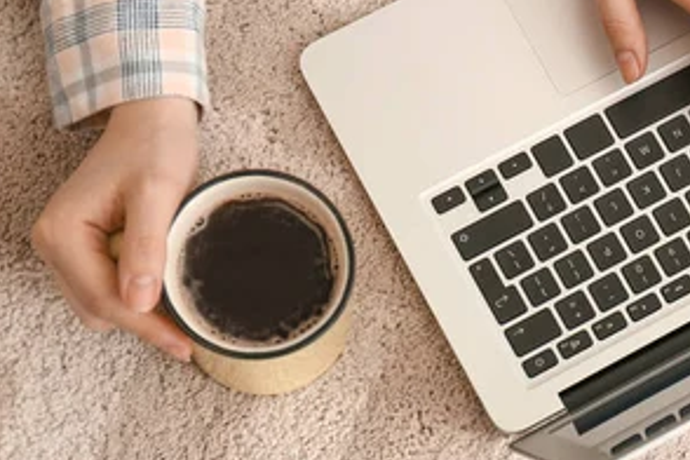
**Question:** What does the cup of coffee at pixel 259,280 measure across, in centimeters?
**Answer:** Maybe 8.8 cm.

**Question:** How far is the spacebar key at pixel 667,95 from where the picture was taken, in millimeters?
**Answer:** Its depth is about 1065 mm.

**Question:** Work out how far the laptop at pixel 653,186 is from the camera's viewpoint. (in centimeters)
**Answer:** I'd estimate 105.3 cm.

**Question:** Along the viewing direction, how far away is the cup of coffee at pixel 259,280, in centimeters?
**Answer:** Looks like 97.5 cm.

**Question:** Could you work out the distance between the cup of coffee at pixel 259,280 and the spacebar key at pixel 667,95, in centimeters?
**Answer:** Somewhere around 22.6 cm.

